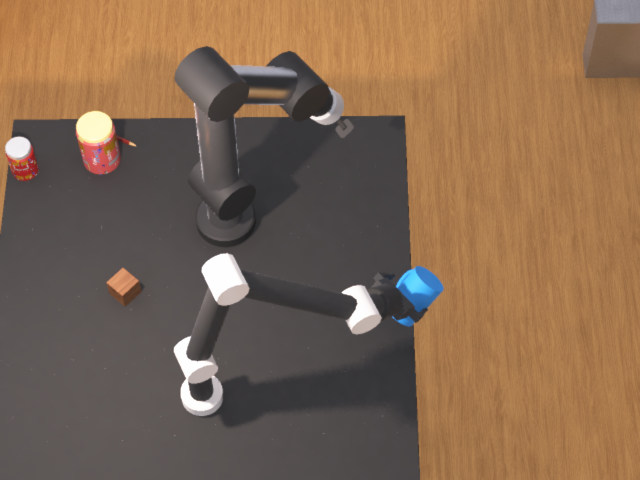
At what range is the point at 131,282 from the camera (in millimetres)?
3445

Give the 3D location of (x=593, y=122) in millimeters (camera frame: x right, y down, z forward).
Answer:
(854, -367, 4850)

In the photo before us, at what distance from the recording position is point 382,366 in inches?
133.43

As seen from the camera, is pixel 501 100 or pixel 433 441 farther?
pixel 501 100

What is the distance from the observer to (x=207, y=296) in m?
3.011

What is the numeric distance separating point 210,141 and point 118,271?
0.456m

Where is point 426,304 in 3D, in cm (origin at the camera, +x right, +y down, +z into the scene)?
(23.0, 14.0, 335.9)

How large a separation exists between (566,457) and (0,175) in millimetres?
1908

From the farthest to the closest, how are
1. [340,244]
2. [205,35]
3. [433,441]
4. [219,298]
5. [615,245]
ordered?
[205,35] > [615,245] > [433,441] > [340,244] > [219,298]

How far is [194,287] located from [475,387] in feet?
3.893

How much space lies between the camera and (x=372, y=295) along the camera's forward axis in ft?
10.463

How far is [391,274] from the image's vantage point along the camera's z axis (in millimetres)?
3381

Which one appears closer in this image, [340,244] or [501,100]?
[340,244]

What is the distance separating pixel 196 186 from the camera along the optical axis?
135.21 inches

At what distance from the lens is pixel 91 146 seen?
3550 mm

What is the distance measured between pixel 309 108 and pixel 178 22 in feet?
6.002

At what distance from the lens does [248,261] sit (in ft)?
11.578
